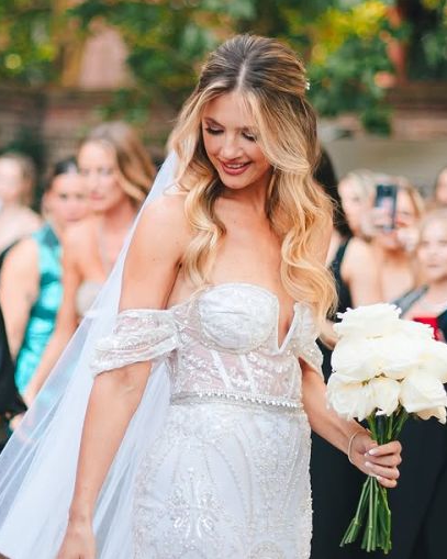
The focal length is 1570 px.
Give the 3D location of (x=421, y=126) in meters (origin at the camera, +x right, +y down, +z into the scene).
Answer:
(2.04, -1.57, 16.44)

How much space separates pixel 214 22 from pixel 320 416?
457 inches

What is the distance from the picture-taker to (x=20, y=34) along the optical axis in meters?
21.4

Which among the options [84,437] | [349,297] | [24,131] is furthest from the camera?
[24,131]

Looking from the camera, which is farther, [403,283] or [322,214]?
[403,283]

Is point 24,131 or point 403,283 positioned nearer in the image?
point 403,283

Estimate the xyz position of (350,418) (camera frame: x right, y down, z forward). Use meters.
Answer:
(0.35, 0.38, 4.27)

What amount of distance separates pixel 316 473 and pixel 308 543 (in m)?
2.92

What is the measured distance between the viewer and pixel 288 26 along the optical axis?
14.8m

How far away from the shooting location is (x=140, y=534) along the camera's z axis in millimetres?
4093

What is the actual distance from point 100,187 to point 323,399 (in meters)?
3.39

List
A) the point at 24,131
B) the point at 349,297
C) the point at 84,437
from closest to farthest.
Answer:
the point at 84,437 → the point at 349,297 → the point at 24,131

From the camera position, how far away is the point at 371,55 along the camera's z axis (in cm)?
1270

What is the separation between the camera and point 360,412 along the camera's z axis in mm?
4070

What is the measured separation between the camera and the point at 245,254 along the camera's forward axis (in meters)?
4.21

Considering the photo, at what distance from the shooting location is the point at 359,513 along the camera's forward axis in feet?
14.4

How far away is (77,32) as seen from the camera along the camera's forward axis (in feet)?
57.5

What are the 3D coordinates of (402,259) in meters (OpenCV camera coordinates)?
(0.87, -0.09, 7.67)

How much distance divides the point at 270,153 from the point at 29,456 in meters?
1.16

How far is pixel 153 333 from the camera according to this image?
13.3ft

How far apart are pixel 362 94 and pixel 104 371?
9.70 metres

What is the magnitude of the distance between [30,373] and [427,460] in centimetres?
246

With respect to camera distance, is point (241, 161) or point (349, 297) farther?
point (349, 297)
